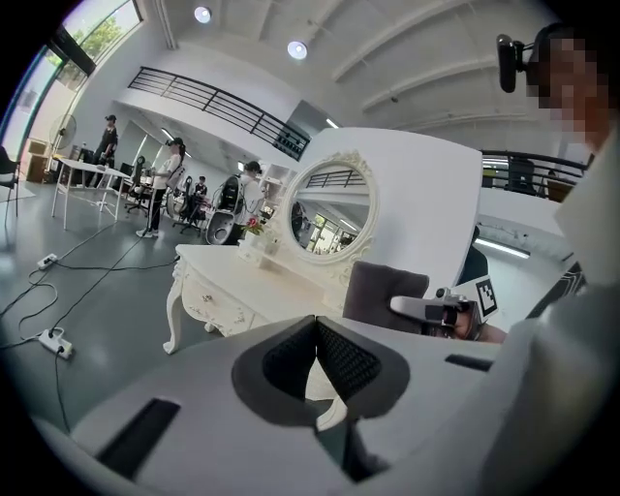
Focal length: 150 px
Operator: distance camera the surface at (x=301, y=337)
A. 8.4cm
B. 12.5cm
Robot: A.
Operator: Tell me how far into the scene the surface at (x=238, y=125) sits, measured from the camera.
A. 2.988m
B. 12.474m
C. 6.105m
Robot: A.
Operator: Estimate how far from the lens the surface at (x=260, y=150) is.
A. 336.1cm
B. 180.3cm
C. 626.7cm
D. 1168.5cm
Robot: A.
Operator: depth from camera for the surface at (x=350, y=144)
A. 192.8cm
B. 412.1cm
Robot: A.
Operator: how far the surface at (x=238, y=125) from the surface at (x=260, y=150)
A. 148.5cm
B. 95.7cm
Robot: B.
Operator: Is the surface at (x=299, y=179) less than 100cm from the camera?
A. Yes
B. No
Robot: A.
